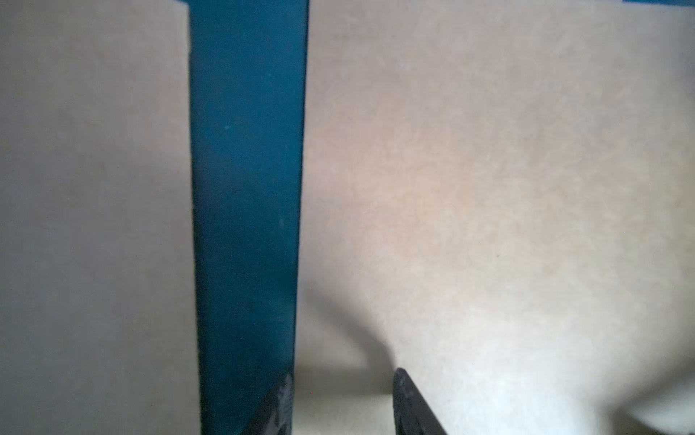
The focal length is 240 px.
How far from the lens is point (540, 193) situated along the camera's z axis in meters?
0.095

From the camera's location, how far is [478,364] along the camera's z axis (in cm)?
9.6

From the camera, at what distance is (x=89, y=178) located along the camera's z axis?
6.9cm

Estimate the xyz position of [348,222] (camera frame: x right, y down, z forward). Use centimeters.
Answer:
(0.2, -0.5, 8.7)

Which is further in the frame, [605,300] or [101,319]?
[605,300]

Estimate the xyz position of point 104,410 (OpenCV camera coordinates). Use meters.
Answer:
(-0.073, 0.049, 0.074)

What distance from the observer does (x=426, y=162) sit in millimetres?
91

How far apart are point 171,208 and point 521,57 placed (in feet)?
0.436

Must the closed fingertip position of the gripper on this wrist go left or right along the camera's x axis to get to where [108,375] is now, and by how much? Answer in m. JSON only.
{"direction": "left", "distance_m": 0.071}

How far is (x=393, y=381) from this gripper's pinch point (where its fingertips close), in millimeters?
20

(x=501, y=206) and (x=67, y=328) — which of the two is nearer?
(x=67, y=328)

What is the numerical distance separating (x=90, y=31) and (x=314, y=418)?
0.434ft

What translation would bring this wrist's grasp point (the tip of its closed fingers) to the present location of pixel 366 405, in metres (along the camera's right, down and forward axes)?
(0.009, 0.013, 0.002)

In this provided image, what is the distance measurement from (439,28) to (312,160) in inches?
2.57

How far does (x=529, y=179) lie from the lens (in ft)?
0.306

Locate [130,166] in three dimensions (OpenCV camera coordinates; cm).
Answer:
(-6.3, -2.0, 7.2)

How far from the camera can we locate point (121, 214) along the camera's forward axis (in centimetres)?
7.2

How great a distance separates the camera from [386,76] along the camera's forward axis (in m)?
0.088

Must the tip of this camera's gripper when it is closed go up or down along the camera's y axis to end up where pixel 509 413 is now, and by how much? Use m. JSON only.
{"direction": "down", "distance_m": 0.017}

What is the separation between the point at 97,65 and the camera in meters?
0.068

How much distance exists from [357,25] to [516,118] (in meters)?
0.067

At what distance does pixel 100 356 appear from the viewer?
7.2cm

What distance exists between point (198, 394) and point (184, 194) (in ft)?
0.199
